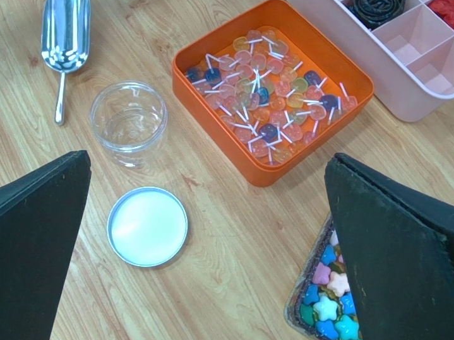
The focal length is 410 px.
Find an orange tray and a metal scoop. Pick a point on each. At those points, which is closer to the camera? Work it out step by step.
Orange tray: at (272, 14), depth: about 55.9 cm
Metal scoop: at (67, 7), depth: about 50.3 cm
Depths: 50.3 < 55.9
Answer: metal scoop
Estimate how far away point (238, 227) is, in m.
0.451
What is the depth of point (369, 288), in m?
0.109
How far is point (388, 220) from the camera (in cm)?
9.7
